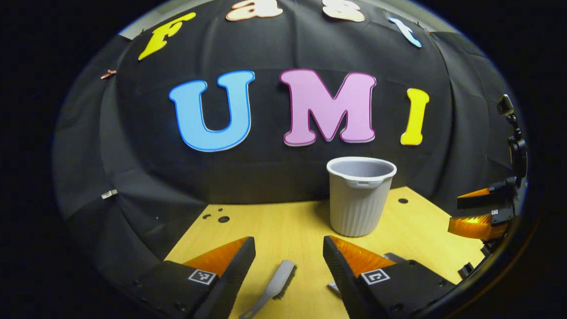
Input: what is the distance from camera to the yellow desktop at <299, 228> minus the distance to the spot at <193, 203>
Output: Around -9.9 cm, I think.
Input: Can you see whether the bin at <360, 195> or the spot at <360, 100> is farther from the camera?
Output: I'd go with the spot at <360, 100>.
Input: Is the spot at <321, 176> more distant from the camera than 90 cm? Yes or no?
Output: No
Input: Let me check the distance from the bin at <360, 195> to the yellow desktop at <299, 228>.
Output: Approximately 26.7 cm.
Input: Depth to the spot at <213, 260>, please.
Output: Estimated at 8.8 cm.
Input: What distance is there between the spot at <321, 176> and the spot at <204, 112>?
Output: Somewhere around 49.5 cm.
